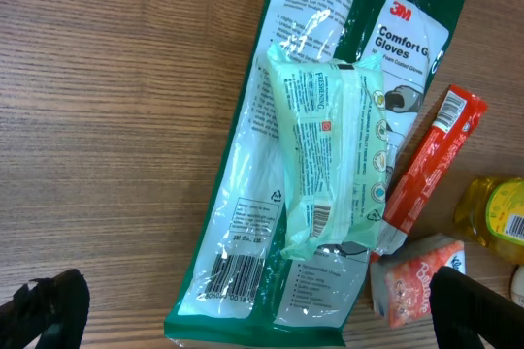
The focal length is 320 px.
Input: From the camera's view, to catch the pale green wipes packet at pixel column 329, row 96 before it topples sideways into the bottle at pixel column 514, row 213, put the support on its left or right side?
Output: right
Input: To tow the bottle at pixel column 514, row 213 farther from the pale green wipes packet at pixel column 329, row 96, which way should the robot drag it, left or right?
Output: right
